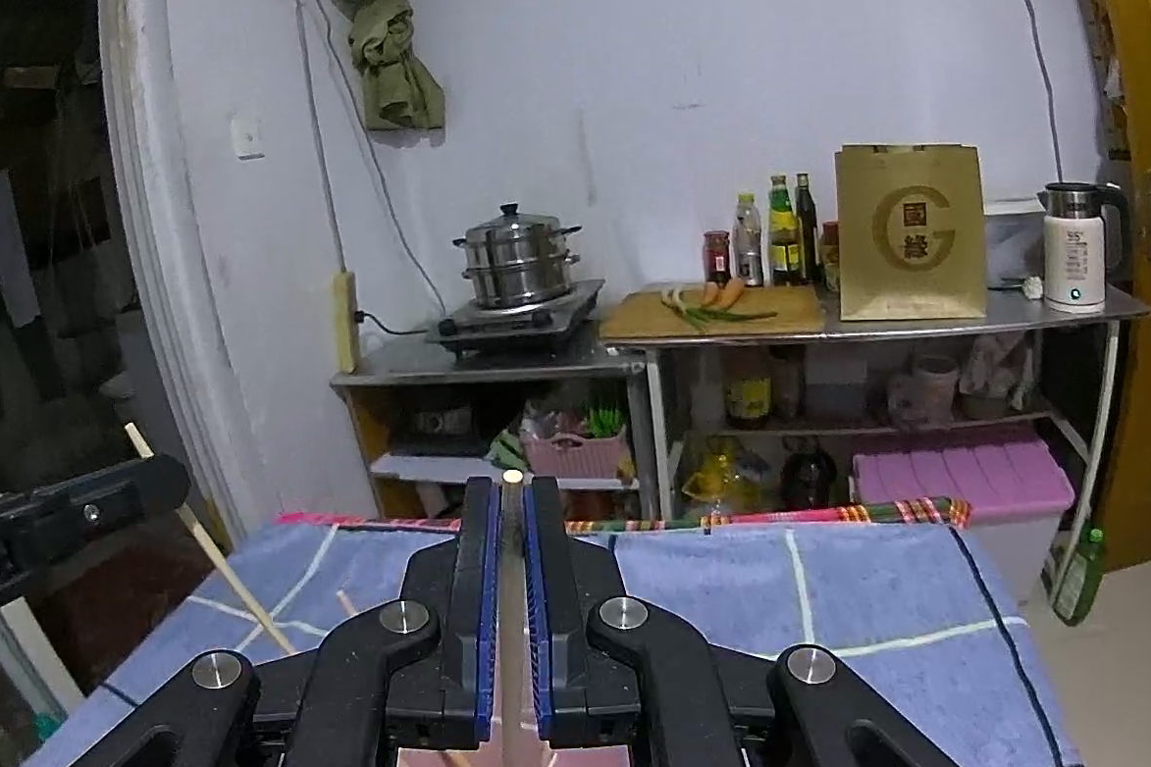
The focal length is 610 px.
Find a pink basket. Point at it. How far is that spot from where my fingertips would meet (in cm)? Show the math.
Where the fingertips would meet: pixel (509, 511), depth ~ 12.9 cm
Pink basket: pixel (565, 454), depth ~ 125.6 cm
Forward = object depth - fingertip depth = 125.6 - 12.9 = 112.7 cm
Right of the fingertips ~ 12.7 cm
Down from the fingertips ~ 19.3 cm
Distance = sqrt(forward**2 + right**2 + down**2) = sqrt(112.7**2 + 12.7**2 + 19.3**2) = 115.0 cm
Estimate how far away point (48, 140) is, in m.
2.27
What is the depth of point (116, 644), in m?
1.42
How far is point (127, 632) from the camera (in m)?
1.48
